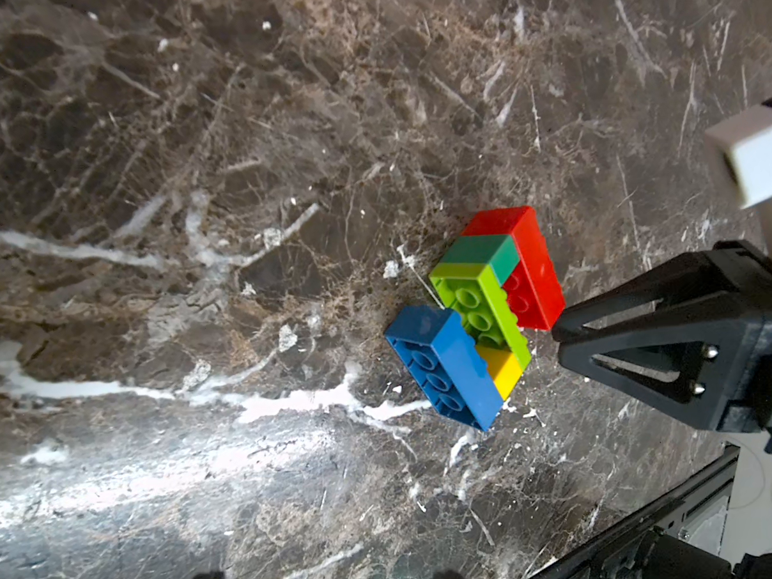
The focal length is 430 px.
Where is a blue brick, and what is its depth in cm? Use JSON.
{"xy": [431, 342], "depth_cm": 18.9}
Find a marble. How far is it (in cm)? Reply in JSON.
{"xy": [95, 201], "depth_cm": 13.7}
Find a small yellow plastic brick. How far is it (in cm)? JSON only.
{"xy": [500, 358], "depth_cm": 22.2}
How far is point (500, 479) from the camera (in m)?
0.290
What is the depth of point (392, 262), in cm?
20.9
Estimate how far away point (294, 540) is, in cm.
20.2
